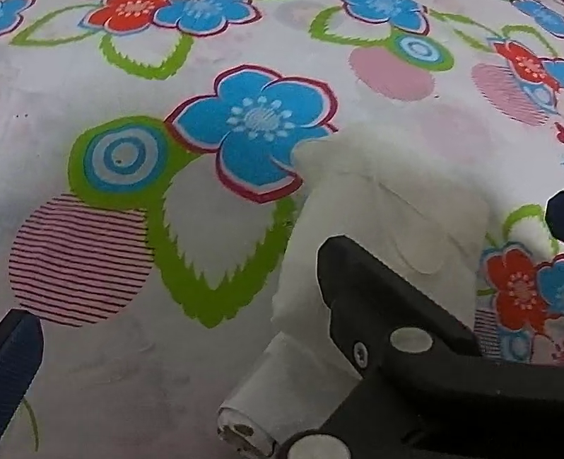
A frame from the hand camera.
Is the spot at <163, 374> more remote from the camera than the spot at <228, 122>? No.
What's the distance from my viewpoint to the spot at <526, 277>? Approximately 0.170 meters.
Does the gap between the lens and the spot at <500, 50> exceed 0.7 meters? No.
In this photo, does the spot at <556, 250> lie less than 0.28 meters from the point the shot was taken from? Yes.
